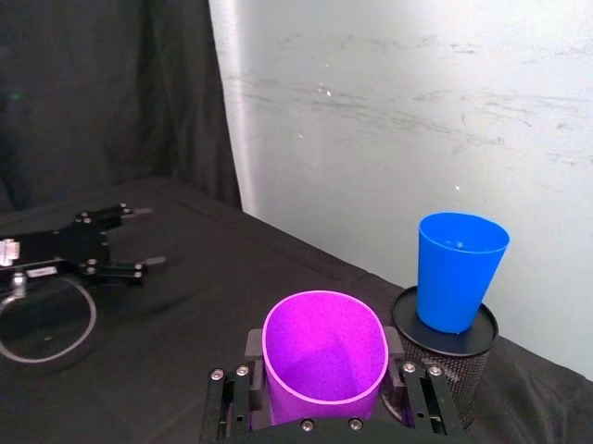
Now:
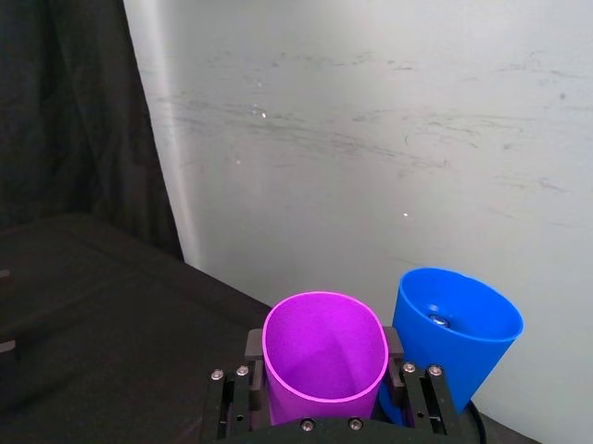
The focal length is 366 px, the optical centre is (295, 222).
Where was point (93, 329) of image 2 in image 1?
[195, 265]
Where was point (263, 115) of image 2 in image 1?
[328, 93]
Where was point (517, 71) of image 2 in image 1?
[577, 55]
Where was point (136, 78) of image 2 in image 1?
[214, 57]
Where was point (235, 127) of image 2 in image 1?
[301, 103]
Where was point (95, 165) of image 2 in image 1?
[175, 135]
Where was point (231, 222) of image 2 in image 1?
[290, 192]
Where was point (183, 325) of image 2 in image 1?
[267, 266]
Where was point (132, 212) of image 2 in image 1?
[202, 179]
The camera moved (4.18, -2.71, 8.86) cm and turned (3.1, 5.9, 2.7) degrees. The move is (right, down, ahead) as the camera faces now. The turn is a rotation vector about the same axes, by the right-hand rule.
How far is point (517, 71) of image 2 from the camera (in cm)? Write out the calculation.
Match in image 1: (577, 55)
Lens distortion: small
Corrected for the turn = (577, 55) rotated by (-3.1, -5.9, -2.7) degrees = (509, 78)
Disparity in x = 509 - 517 = -8 px, too small to triangulate
Depth by eye: about 46.8 cm
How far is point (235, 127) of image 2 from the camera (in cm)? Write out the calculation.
Match in image 1: (301, 103)
Lens distortion: small
Corrected for the turn = (301, 103) rotated by (-3.1, -5.9, -2.7) degrees = (258, 125)
Disparity in x = 258 - 235 = 23 px
Pixels from centre = 258 - 295 = -37 px
Depth = (focal length * move right - pixels from centre * move ahead) / disparity = (366 * 4.18 - (-37) * 8.86) / 23 = (1529.88 - (-327.82)) / 23 = 1857.7 / 23 = 80.8 cm
